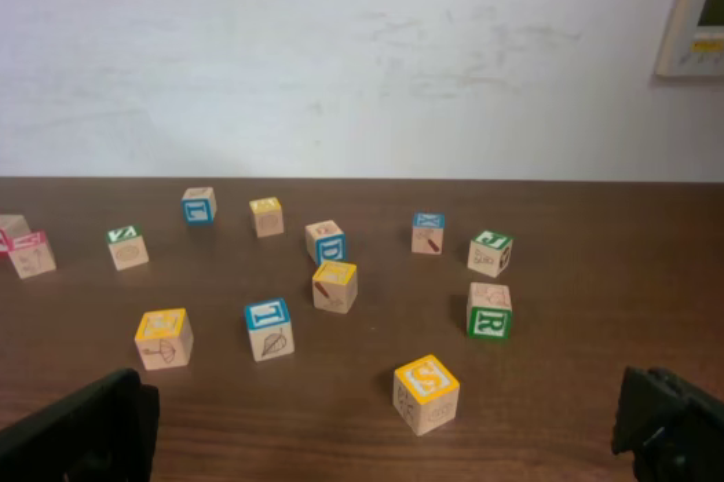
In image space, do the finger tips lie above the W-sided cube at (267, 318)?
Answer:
no
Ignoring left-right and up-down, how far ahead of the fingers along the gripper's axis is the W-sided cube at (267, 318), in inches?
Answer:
7.6 in
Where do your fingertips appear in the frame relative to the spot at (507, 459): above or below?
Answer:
above
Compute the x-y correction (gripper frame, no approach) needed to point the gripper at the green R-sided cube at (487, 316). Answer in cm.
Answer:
right by 9.2 cm / down by 12.6 cm
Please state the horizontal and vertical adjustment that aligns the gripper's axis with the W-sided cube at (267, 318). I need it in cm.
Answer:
left by 7.0 cm / down by 11.8 cm
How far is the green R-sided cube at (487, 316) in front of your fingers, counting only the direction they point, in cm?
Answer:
20.9 cm
